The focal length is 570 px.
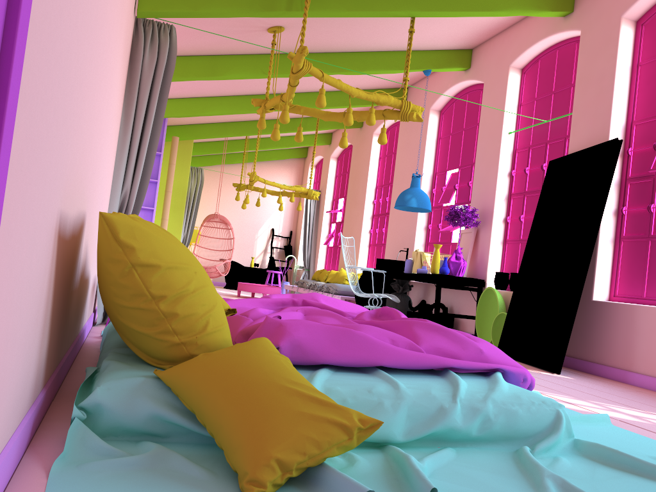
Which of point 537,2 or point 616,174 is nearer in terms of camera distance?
point 616,174

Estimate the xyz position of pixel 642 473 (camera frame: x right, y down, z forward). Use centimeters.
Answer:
(123, 87, 222)

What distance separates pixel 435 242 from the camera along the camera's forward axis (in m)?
8.93

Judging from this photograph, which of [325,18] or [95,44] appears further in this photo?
[325,18]

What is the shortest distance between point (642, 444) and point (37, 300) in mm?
2733

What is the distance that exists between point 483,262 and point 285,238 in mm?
9139

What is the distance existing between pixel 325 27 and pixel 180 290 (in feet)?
17.2

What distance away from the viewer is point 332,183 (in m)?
13.9

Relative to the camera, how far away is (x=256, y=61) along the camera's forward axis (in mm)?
7179

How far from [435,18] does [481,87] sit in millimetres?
1830

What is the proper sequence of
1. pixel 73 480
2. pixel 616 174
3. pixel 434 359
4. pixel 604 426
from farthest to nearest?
1. pixel 616 174
2. pixel 604 426
3. pixel 434 359
4. pixel 73 480

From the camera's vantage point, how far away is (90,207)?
3.02 meters

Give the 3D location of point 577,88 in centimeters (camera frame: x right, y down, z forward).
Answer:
(267, -175, 607)

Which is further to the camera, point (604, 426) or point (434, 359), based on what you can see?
point (604, 426)

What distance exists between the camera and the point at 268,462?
5.24 ft

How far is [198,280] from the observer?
221cm

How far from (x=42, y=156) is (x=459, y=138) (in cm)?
790

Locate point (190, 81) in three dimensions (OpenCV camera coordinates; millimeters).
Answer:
(-1941, -2414, 8025)

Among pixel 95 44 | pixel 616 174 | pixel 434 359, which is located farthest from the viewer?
pixel 616 174

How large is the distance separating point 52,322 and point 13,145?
3.74 feet

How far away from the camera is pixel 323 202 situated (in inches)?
548

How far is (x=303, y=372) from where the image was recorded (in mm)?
2374

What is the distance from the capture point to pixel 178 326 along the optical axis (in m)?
2.08
